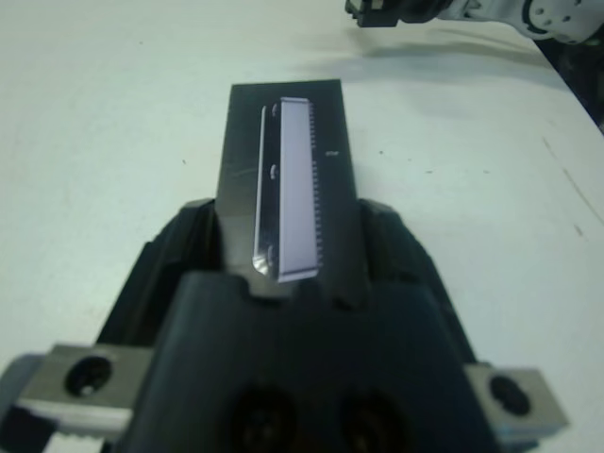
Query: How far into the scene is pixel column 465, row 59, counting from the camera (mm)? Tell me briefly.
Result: Pixel column 465, row 59 sits about 250 millimeters away.
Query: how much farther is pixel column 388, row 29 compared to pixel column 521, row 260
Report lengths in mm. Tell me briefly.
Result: About 131 millimeters further away.
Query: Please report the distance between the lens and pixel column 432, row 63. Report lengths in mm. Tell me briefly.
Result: The camera is 244 millimeters from pixel column 432, row 63.
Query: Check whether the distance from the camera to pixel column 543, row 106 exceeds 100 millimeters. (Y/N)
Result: Y
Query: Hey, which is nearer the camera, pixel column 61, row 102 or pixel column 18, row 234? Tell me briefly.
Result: Closer: pixel column 18, row 234
